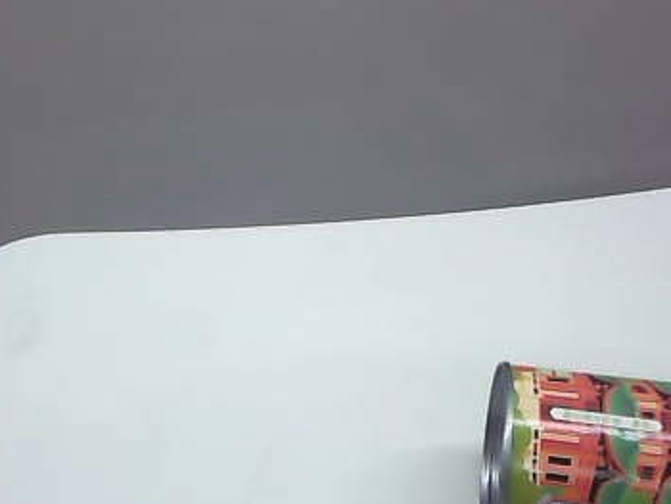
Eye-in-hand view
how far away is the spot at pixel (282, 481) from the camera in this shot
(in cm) 34.5 cm.
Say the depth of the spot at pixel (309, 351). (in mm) About 405 mm.
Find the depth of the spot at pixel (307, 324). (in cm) Somewhere near 42.0 cm.
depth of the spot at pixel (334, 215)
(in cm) Roughly 91.5 cm.
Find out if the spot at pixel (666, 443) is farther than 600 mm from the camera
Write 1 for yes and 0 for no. 0
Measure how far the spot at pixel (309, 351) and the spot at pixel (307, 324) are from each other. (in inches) 0.7 in or so.
